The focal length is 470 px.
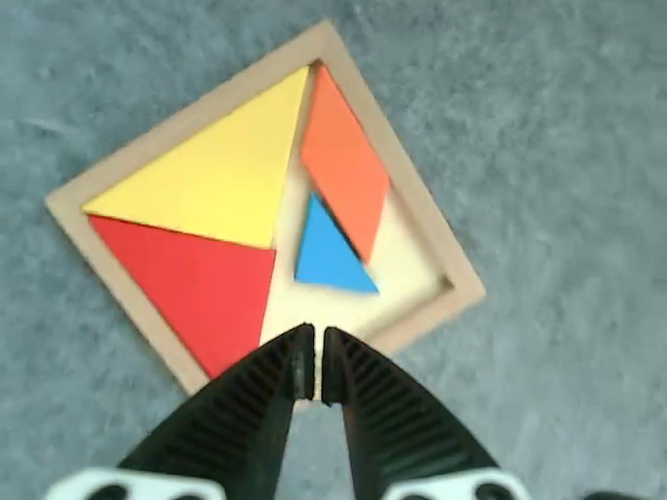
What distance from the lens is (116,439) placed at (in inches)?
7.71

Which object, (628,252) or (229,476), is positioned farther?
(628,252)

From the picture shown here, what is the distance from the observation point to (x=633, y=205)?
19.6cm

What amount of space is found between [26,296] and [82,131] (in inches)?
2.66

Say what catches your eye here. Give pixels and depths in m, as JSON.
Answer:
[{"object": "small blue triangle", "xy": [328, 255], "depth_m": 0.181}, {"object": "orange parallelogram", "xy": [343, 172], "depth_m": 0.176}, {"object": "square wooden tray", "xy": [431, 233], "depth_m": 0.184}, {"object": "red triangle", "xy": [197, 286], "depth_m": 0.180}, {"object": "yellow triangle", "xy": [218, 176], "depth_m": 0.173}]

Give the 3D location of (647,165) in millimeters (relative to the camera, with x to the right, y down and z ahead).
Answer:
(131, -35, 194)

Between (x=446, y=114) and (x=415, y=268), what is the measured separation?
0.205ft

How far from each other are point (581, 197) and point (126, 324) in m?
0.192

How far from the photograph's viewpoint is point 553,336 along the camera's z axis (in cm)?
20.3

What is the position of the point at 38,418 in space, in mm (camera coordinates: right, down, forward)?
(-118, 67, 192)

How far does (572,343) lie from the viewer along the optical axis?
204 millimetres

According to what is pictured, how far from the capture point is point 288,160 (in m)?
0.175

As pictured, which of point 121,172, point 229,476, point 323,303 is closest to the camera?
point 229,476

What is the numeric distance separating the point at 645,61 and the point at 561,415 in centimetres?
15.4

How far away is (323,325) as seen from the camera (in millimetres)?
193

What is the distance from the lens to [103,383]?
19.2 centimetres

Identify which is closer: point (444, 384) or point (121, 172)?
point (121, 172)

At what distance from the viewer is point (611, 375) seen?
0.208 m
